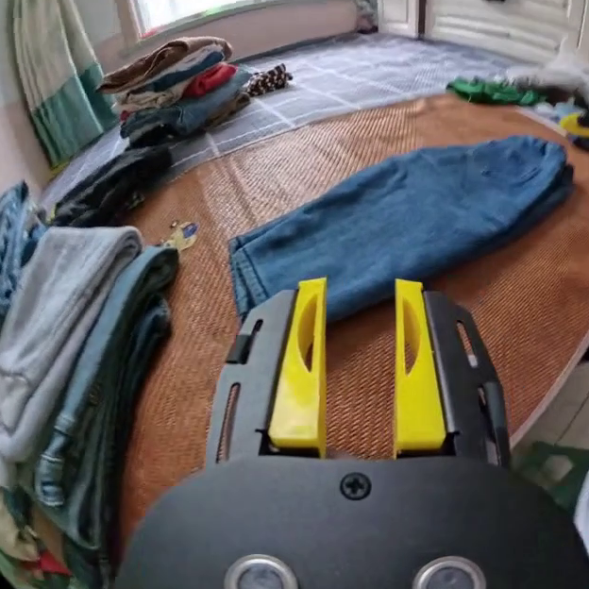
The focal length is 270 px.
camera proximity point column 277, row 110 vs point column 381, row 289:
point column 381, row 289
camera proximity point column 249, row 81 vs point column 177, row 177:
point column 177, row 177
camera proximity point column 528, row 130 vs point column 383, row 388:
point column 383, row 388
